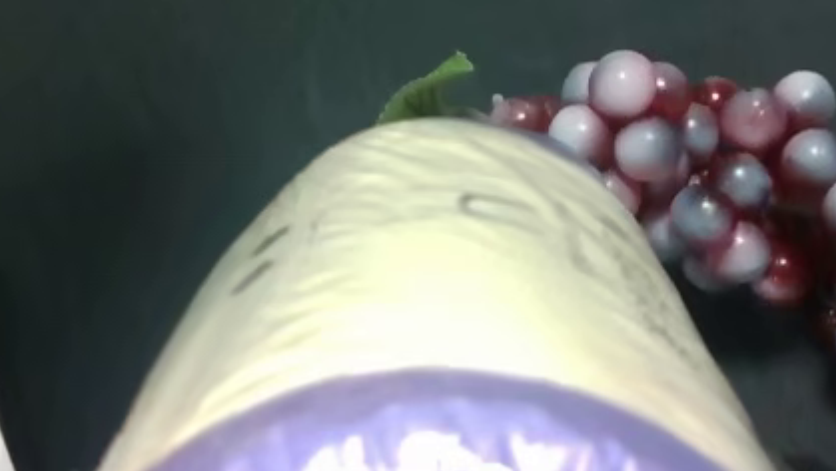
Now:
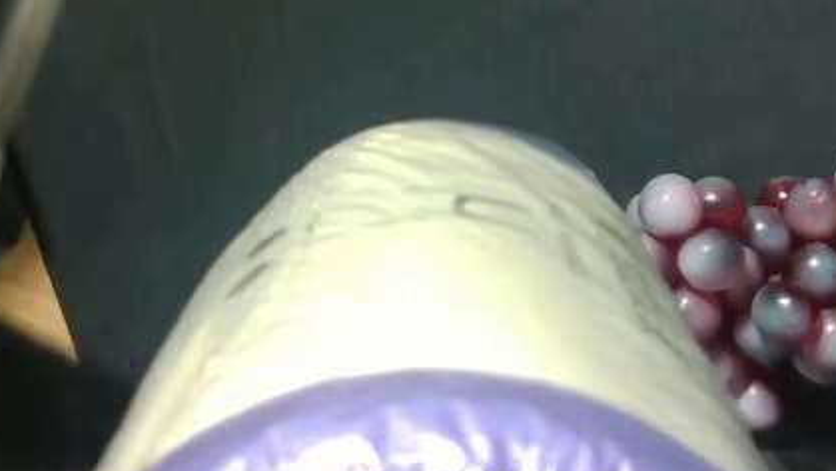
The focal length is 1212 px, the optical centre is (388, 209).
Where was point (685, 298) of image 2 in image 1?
[612, 182]
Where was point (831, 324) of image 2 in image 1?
[741, 236]
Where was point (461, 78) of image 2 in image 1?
out of view
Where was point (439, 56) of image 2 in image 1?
out of view
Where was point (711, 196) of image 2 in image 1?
[661, 83]
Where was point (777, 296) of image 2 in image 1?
[701, 199]
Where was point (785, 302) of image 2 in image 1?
[708, 206]
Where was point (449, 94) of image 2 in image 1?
out of view
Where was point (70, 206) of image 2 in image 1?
out of view
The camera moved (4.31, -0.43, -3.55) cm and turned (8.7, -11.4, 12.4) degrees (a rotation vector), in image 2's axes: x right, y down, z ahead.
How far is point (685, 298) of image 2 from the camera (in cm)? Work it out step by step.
In image 1: (612, 182)
Lens distortion: small
Corrected for the turn = (612, 182) rotated by (-8.7, 11.4, -12.4) degrees = (883, 292)
Shift in x = 883 − 685 = 198 px
Pixels from centre = 883 − 388 = 495 px
Depth = (focal length × move right − pixels from centre × move ahead) / shift = (1212 × 4.31 − 495 × (-3.55)) / 198 = (5223.72 − (-1757.25)) / 198 = 6980.97 / 198 = 35.3 cm
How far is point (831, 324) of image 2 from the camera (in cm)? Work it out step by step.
In image 1: (741, 236)
Lens distortion: small
Corrected for the turn = (741, 236) rotated by (-8.7, 11.4, -12.4) degrees = (1045, 319)
Shift in x = 1045 − 831 = 214 px
Pixels from centre = 1045 − 388 = 657 px
Depth = (focal length × move right − pixels from centre × move ahead) / shift = (1212 × 4.31 − 657 × (-3.55)) / 214 = (5223.72 − (-2332.35)) / 214 = 7556.07 / 214 = 35.3 cm
